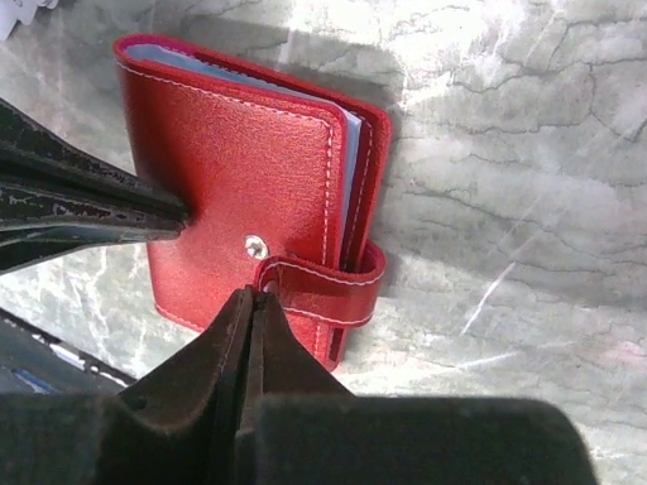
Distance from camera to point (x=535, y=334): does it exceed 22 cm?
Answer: no
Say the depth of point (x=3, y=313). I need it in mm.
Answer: 345 mm from the camera.
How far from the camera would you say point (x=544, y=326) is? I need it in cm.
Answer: Its depth is about 14.9 cm.
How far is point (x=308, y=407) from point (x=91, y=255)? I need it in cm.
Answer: I'd say 23.5 cm.
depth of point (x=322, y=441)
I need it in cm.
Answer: About 3.2 cm from the camera.
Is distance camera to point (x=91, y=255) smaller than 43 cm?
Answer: yes
